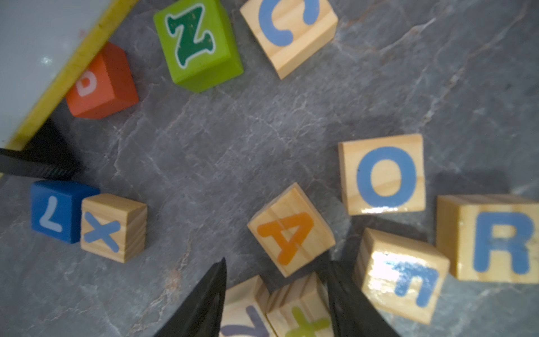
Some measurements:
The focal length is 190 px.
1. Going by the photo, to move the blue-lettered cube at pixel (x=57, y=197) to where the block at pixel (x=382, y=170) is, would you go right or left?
right
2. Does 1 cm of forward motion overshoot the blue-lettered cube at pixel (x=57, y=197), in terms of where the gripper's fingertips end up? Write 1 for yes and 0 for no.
0
